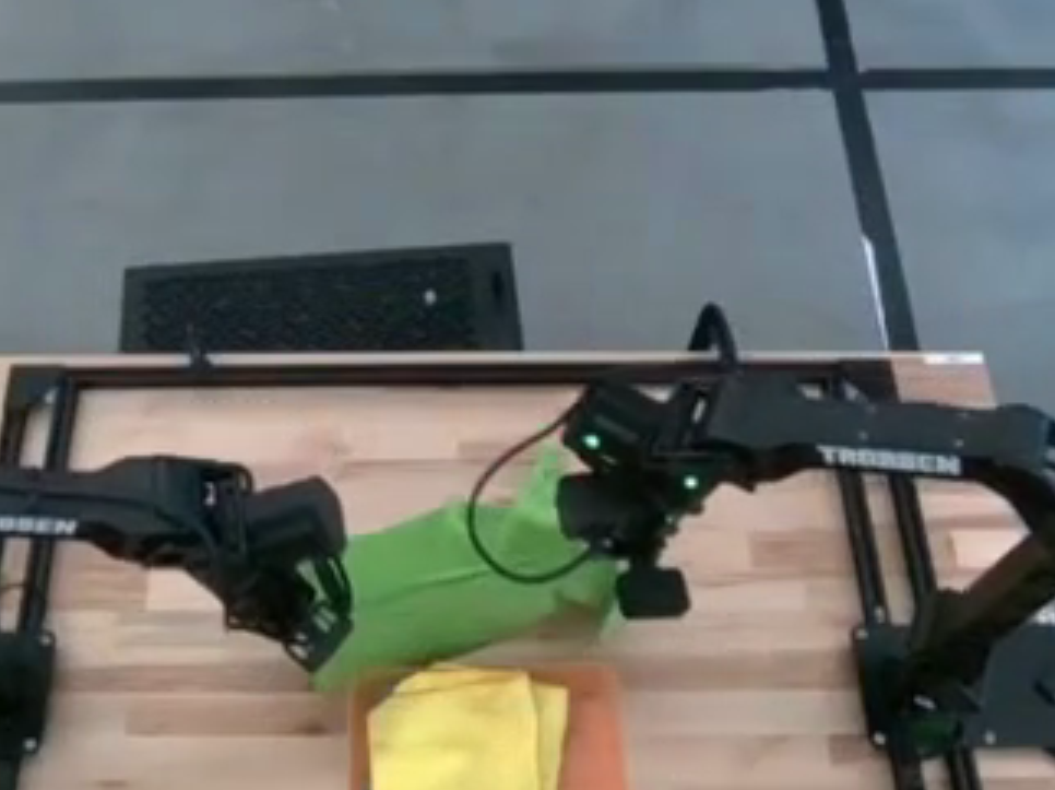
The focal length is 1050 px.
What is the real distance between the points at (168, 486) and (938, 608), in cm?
65.5
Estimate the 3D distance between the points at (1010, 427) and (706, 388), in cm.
21.5
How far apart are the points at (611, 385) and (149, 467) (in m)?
0.350
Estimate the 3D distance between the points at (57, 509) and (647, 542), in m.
0.484
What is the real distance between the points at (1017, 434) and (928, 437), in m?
0.052
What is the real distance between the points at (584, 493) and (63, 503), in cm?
41.4
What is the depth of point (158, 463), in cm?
74.9
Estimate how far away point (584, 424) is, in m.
0.812
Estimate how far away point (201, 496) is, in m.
0.759
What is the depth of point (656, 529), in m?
0.890
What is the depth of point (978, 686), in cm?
94.0
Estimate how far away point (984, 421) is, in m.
0.686
